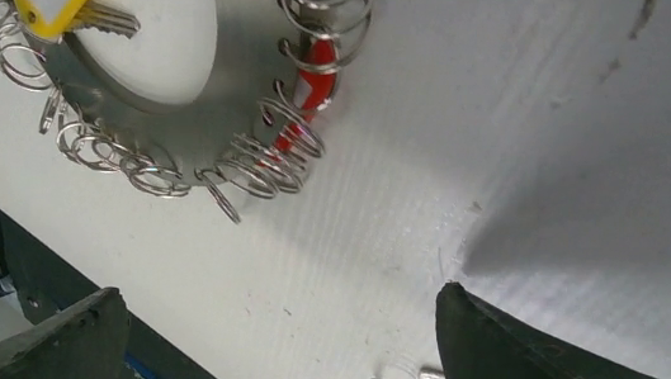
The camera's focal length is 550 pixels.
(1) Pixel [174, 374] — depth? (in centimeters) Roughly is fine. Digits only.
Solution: 31
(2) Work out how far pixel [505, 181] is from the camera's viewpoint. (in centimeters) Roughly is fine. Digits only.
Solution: 14
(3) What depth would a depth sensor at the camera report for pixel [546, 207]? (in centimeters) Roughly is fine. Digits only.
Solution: 14
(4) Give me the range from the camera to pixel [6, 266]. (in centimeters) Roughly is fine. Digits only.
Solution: 36
